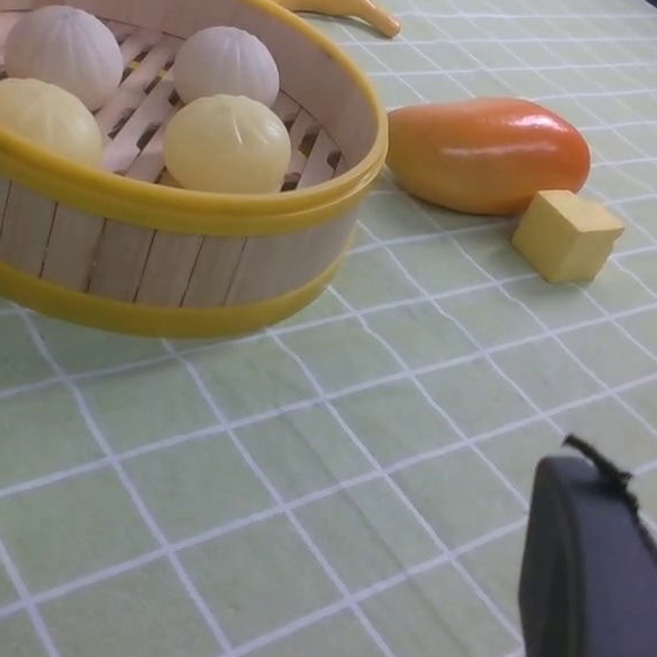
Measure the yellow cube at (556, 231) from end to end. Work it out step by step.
Real span ≈ 4.8 cm
Edge pixels: (525, 213), (605, 261)
Span in the image = √((605 - 525)² + (261 - 213)²) = 93 px
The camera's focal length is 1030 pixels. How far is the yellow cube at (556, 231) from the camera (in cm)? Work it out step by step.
Distance from the camera = focal length × real span / span in the image = 1030 × 4.8 / 93 = 53.2 cm
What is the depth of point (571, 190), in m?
0.558
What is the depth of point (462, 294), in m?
0.498
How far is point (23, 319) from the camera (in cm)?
38.9
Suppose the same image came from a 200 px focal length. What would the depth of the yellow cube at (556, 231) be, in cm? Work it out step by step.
Distance from the camera = focal length × real span / span in the image = 200 × 4.8 / 93 = 10.3 cm
